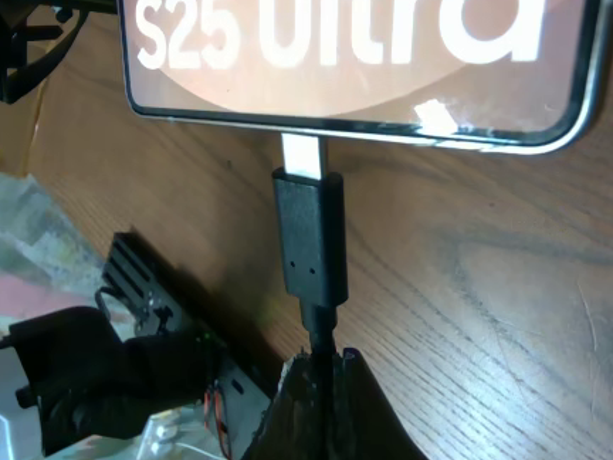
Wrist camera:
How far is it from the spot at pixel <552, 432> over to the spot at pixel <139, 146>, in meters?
The distance is about 0.481m.
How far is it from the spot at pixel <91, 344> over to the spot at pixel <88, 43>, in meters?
The distance is about 0.483m.
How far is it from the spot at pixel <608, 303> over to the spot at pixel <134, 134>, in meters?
The distance is about 0.498m.
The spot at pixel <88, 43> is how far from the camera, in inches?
Approximately 24.8in.
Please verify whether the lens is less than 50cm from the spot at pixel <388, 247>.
yes
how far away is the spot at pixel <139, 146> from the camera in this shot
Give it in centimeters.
Approximately 53.4cm.
